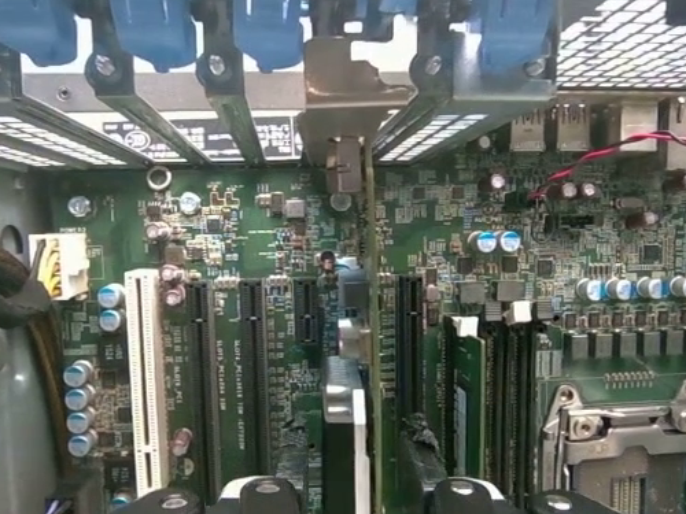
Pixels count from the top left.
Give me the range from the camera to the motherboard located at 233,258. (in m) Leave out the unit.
0.21
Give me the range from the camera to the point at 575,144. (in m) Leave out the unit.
0.20
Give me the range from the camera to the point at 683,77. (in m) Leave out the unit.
0.17
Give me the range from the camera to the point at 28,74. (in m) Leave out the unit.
0.10
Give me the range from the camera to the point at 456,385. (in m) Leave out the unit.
0.21
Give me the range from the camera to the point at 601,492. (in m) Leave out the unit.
0.23
